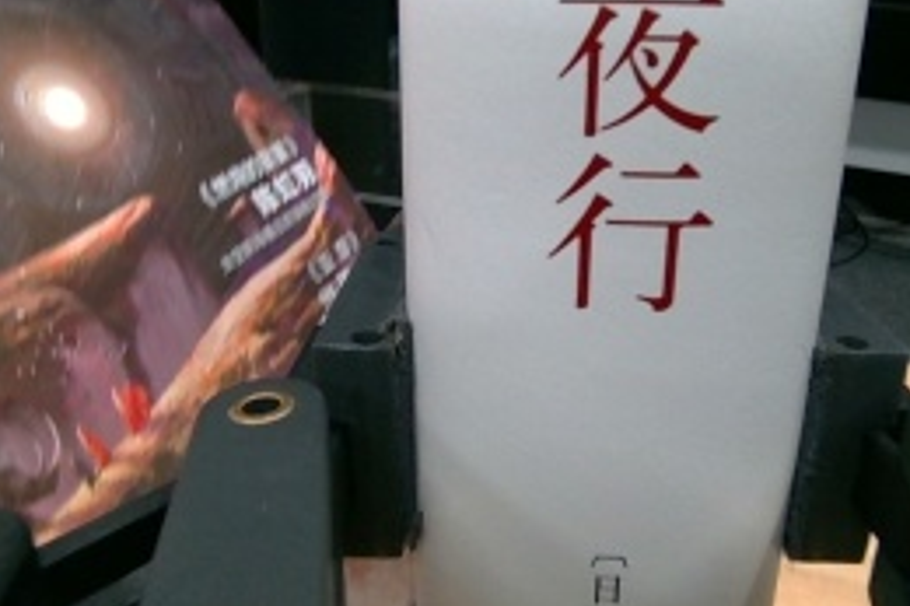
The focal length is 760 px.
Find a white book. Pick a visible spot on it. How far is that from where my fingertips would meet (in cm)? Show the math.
Where the fingertips would meet: at (572, 317), depth ≈ 11.2 cm
White book: at (638, 243), depth ≈ 6.9 cm
Ahead = object depth - fingertip depth = 6.9 - 11.2 = -4.3 cm
Right of the fingertips ≈ 0.3 cm
Down from the fingertips ≈ -1.0 cm
Total distance = √(ahead² + right² + down²) = √((-4.3)² + 0.3² + (-1.0)²) = 4.4 cm
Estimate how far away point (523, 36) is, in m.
0.064
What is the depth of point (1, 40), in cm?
17.0
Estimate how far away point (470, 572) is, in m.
0.084
